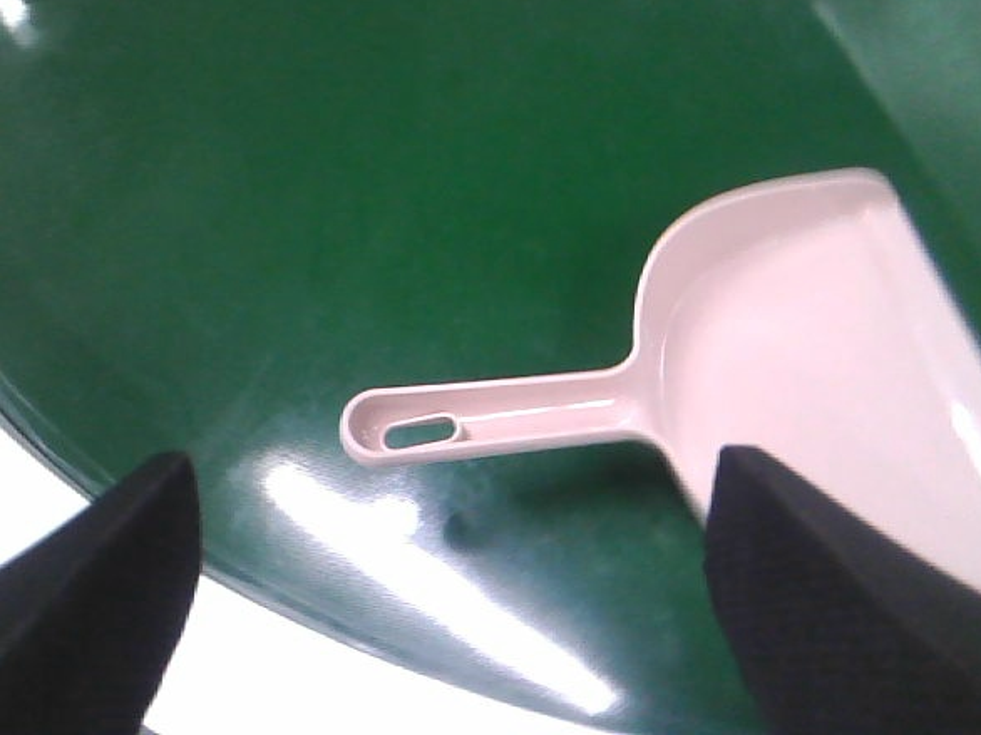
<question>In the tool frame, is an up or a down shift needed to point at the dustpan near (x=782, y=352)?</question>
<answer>Down</answer>
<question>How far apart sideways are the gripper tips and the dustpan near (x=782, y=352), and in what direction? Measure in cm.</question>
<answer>Right by 16.5 centimeters</answer>
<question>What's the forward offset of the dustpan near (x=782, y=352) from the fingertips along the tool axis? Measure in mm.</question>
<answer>About 266 millimeters</answer>
